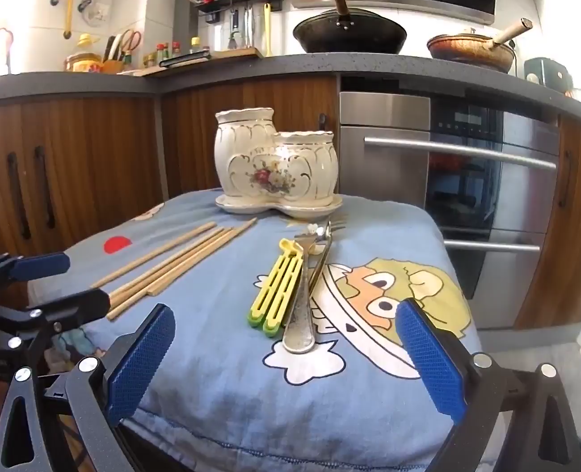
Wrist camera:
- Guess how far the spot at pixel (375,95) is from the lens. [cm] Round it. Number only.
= 51
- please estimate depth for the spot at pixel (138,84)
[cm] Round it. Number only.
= 51
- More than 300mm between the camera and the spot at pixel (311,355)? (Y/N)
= N
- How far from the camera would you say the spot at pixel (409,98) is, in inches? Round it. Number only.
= 20
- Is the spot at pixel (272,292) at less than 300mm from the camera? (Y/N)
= Y
